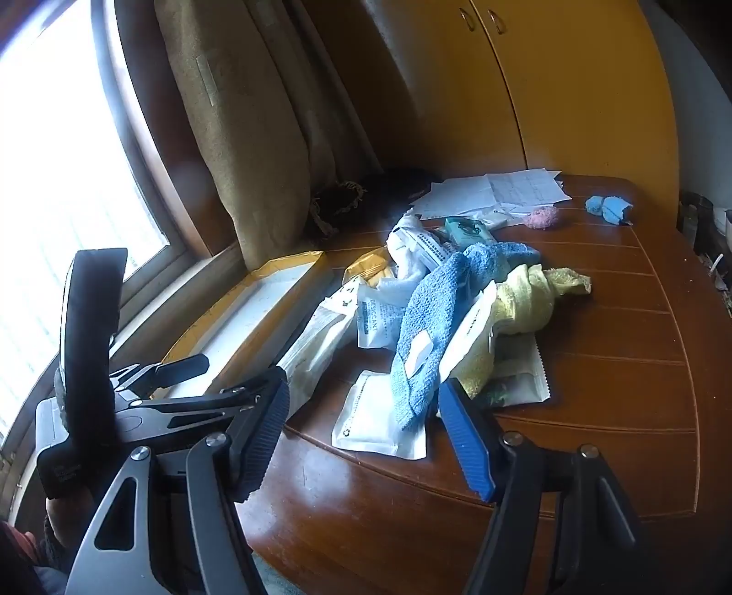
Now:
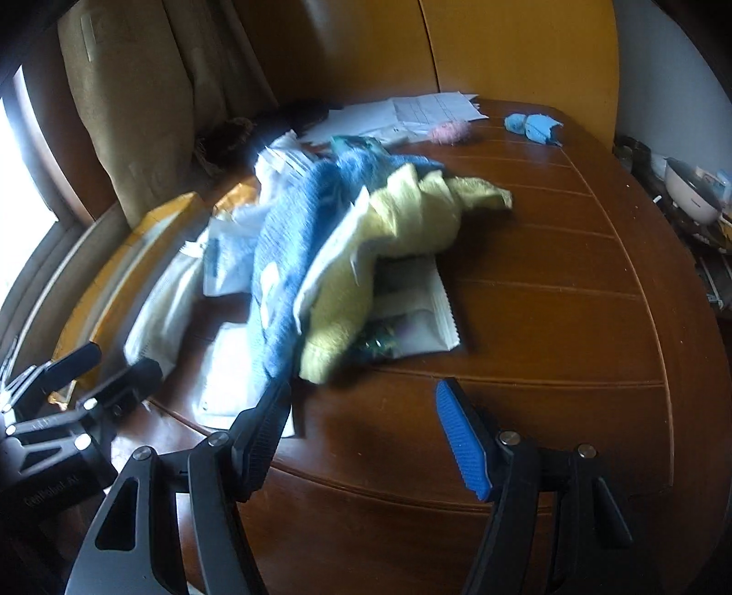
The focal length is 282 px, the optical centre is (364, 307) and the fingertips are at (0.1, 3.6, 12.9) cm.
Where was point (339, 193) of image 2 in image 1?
[468, 279]
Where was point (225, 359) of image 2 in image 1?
[367, 398]
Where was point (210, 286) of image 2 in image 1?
[363, 340]
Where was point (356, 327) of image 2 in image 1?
[482, 382]
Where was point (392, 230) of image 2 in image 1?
[512, 315]
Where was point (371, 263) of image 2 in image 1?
[495, 338]
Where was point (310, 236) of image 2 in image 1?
[452, 313]
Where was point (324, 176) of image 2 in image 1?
[459, 266]
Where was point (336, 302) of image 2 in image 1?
[472, 364]
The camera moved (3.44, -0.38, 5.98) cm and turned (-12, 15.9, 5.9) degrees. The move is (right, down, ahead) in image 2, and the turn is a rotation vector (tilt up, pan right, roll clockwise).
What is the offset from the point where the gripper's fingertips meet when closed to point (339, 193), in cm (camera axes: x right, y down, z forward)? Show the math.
In image 1: (468, 279)
Lens distortion: too large to triangulate
Estimated depth ≈ 15.9 cm
Right of the camera ≈ -1.5 cm
Down from the camera ≈ -6.9 cm
From the fingertips = (right, down, depth) − fingertips = (-1.5, -6.9, 15.9) − (0.1, 3.6, 12.9) = (-1.6, -10.5, 3.0) cm
Would the fingertips close on that exact spot? no
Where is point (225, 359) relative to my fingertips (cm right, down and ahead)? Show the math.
In image 1: (367, 398)
Lens distortion: too large to triangulate
Estimated depth ≈ 15.8 cm
Right of the camera ≈ -8.6 cm
Down from the camera ≈ 3.2 cm
From the fingertips = (right, down, depth) − fingertips = (-8.6, 3.2, 15.8) − (0.1, 3.6, 12.9) = (-8.7, -0.4, 2.9) cm
Would the fingertips close on that exact spot? no
